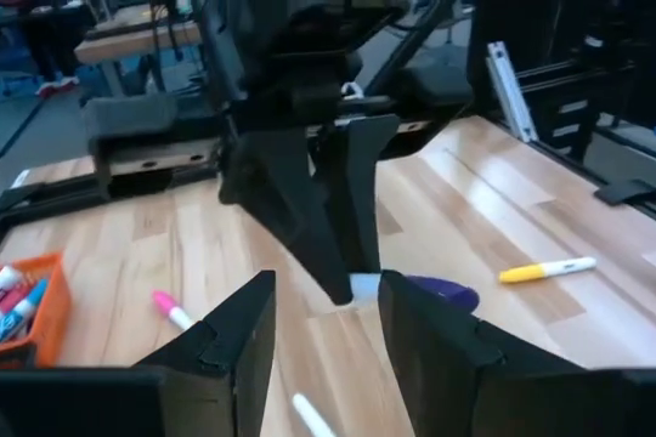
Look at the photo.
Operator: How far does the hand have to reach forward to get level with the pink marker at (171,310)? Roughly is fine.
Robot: 22 centimetres
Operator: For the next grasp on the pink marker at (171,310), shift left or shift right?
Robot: Left
